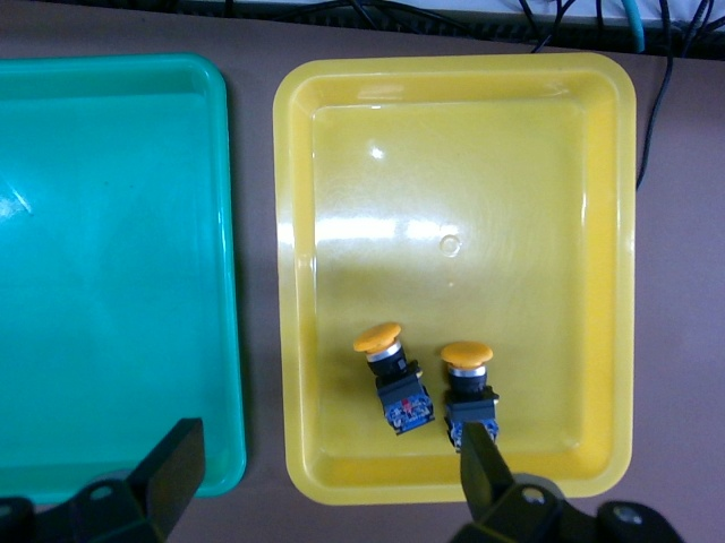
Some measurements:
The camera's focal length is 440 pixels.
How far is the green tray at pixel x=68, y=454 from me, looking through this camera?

14.0 inches.

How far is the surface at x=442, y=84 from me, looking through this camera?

12.7 inches.

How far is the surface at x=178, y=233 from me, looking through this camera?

13.6 inches.

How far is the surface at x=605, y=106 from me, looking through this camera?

12.7 inches.

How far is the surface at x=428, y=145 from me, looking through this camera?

13.5 inches.

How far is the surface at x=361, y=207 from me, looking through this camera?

13.6 inches.

